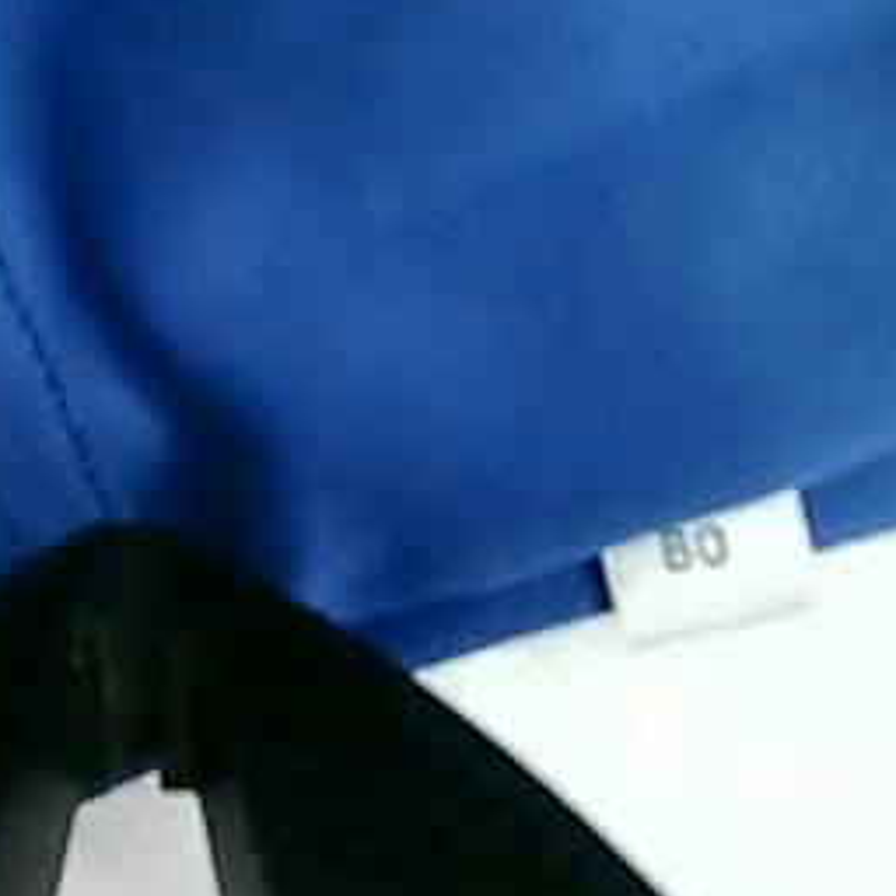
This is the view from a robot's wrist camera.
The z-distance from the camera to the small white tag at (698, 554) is 5 in.
